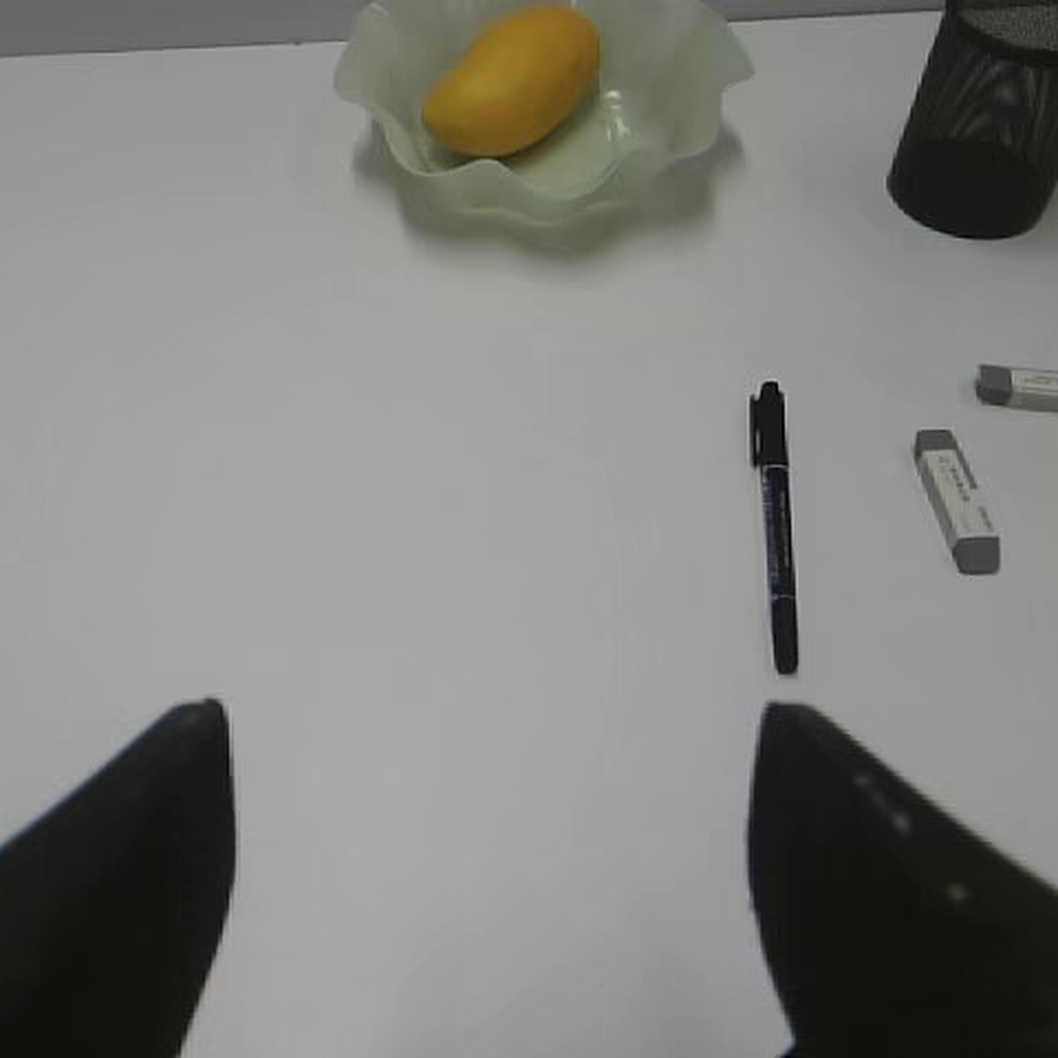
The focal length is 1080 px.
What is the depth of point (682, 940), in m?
0.335
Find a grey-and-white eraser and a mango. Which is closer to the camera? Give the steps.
Grey-and-white eraser: at (944, 472), depth ~ 44.2 cm
Mango: at (530, 67), depth ~ 55.8 cm
Compare the depths: 44.2 < 55.8
Closer: grey-and-white eraser
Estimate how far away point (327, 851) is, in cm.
35.2
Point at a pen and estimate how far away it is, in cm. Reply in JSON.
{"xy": [768, 406], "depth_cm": 46.7}
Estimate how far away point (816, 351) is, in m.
0.500
